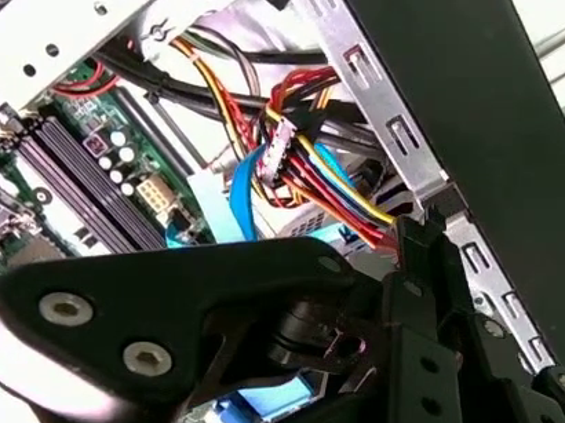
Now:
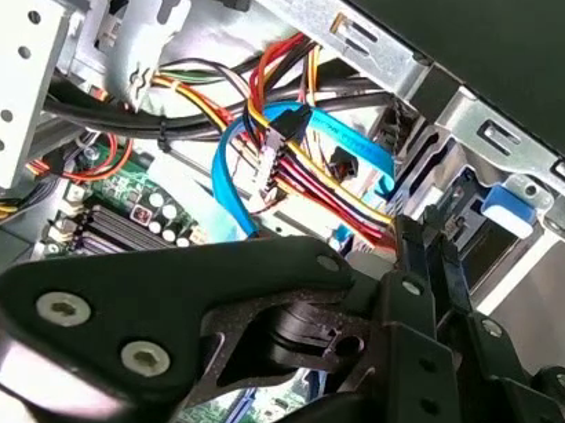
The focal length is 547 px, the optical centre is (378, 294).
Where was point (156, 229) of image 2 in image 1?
[105, 165]
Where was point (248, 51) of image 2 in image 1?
[265, 43]
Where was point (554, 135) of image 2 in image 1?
[517, 273]
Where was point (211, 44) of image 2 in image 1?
[233, 23]
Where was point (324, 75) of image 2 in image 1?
[336, 111]
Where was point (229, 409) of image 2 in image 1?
hidden
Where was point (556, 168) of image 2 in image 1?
[506, 294]
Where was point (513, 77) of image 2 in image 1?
[506, 220]
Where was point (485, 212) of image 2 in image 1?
hidden
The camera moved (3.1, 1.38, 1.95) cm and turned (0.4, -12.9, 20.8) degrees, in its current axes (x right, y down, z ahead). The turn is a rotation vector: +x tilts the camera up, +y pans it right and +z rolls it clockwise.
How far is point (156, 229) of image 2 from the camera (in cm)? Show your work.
Match in image 1: (105, 165)
Lens distortion: small
With the camera's turn undone = (105, 165) rotated by (-0.4, 12.9, -20.8) degrees = (219, 255)
Disparity in x = 219 - 156 = 63 px
Pixels from centre = 219 - 378 = -159 px
Depth = (focal length · move right - pixels from centre · move ahead) / disparity = (547 · 3.1 - (-159) · 1.95) / 63 = (1695.7 - (-310.05)) / 63 = 2005.75 / 63 = 31.8 cm
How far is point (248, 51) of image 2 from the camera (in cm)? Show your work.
Match in image 1: (265, 43)
Lens distortion: small
With the camera's turn undone = (265, 43) rotated by (-0.4, 12.9, -20.8) degrees = (310, 89)
Disparity in x = 310 - 248 = 62 px
Pixels from centre = 310 - 378 = -68 px
Depth = (focal length · move right - pixels from centre · move ahead) / disparity = (547 · 3.1 - (-68) · 1.95) / 62 = (1695.7 - (-132.6)) / 62 = 1828.3 / 62 = 29.5 cm
